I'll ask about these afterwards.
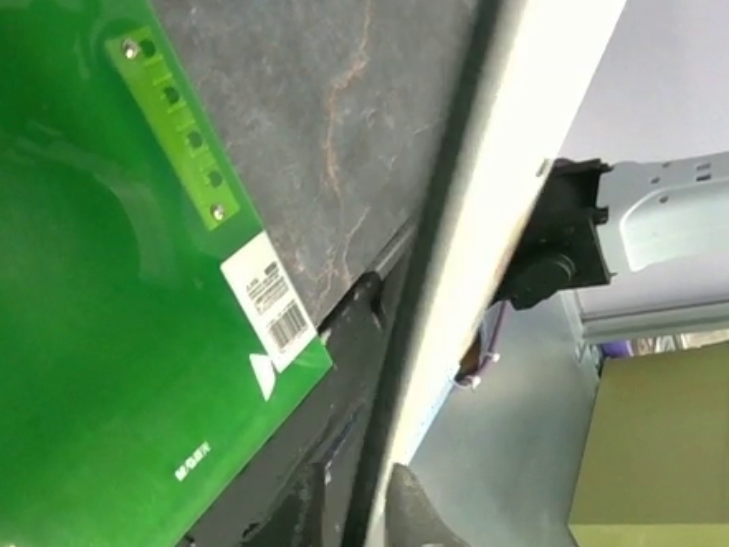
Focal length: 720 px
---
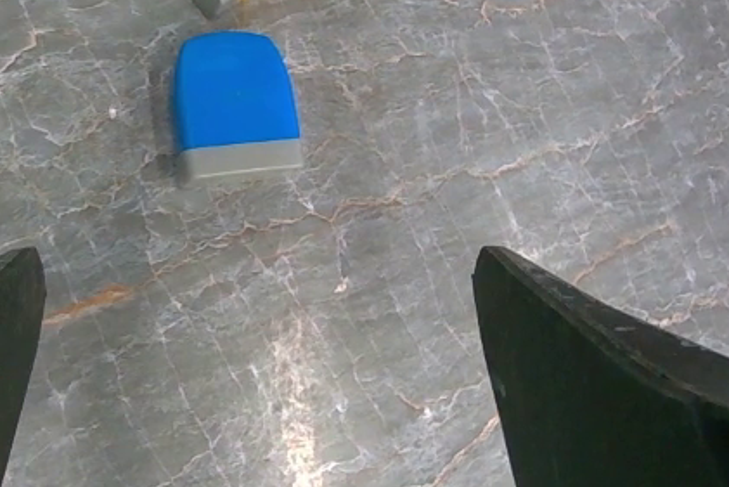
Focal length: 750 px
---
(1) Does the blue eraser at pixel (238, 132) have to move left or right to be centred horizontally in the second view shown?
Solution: right
